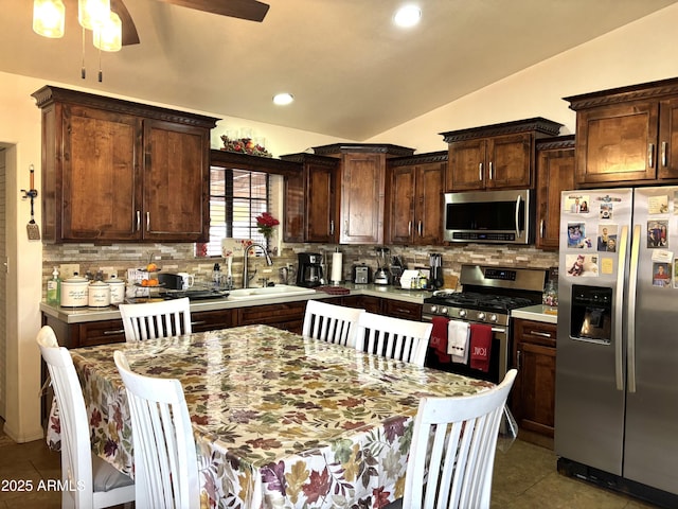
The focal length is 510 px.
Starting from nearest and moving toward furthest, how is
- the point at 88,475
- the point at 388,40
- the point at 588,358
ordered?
1. the point at 88,475
2. the point at 588,358
3. the point at 388,40

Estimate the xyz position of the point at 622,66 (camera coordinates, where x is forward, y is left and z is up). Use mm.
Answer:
(3652, -2032, 1348)

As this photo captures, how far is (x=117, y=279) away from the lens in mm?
3656

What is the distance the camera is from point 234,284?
14.9 ft

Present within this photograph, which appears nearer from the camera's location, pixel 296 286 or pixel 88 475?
pixel 88 475

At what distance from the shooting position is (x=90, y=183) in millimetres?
3371

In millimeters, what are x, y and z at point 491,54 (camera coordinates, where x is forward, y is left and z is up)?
(3846, -1148, 1508)

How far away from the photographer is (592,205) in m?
2.90

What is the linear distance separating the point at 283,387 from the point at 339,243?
3182 mm

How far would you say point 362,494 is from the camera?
1.40m

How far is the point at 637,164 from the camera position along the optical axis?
285cm

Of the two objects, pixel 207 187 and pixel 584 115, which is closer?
pixel 584 115

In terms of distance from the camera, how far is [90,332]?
315cm

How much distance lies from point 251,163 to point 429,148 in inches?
66.9

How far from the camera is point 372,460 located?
56.0 inches

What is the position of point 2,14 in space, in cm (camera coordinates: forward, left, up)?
(273, 180, 129)

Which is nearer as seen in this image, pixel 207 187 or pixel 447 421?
pixel 447 421

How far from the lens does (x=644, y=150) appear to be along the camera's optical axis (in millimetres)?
2820

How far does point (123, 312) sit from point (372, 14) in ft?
7.44

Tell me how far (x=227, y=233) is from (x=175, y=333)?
5.21ft

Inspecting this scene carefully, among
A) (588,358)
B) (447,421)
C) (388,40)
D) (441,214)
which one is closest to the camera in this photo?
(447,421)

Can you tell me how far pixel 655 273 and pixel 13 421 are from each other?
4.15m

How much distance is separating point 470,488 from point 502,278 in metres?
3.13
